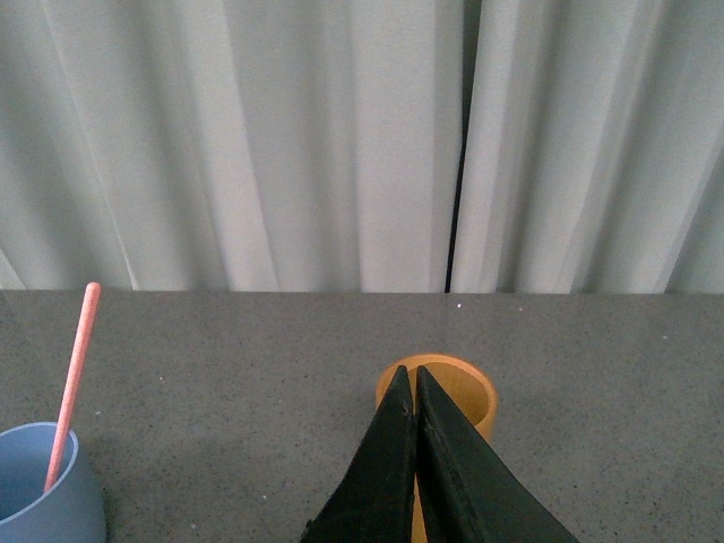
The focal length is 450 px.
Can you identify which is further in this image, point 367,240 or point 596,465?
point 367,240

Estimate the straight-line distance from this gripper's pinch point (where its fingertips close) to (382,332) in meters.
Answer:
0.474

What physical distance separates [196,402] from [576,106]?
1.759ft

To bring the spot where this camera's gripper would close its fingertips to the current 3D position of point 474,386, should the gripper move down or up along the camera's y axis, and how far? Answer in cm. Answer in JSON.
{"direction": "down", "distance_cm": 5.7}

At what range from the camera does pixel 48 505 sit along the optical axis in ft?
0.887

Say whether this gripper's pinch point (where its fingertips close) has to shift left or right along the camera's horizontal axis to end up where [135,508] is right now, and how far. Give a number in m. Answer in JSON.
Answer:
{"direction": "left", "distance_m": 0.197}

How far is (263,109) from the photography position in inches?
20.46

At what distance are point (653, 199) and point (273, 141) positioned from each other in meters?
0.495

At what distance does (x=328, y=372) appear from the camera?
50.8cm

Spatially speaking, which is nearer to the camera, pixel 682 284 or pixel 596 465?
pixel 596 465

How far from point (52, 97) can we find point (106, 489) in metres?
0.463

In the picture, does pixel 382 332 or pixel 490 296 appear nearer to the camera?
pixel 382 332

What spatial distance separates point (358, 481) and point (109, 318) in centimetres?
64.2

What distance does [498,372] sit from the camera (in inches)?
19.86

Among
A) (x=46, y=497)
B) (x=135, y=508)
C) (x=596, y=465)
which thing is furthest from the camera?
(x=596, y=465)

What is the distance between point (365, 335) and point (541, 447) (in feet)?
0.776

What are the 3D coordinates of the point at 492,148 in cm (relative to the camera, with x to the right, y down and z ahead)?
(15.2, -15.1, 52.8)

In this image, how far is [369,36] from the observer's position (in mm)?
477

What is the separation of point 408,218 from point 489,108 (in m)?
0.163

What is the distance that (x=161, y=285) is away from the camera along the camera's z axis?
667mm

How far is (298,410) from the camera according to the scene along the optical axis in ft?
1.515

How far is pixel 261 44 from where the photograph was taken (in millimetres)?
486

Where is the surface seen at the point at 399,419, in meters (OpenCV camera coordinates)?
(0.007, 0.025, 0.080)

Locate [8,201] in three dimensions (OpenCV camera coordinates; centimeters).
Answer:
(-48.2, -10.3, 60.7)

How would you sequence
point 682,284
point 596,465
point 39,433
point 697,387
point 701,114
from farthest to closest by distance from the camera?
point 682,284
point 701,114
point 697,387
point 596,465
point 39,433

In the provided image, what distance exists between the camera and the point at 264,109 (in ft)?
1.707

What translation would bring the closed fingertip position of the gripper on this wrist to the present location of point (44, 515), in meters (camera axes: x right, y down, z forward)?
(-0.201, 0.122, 0.170)
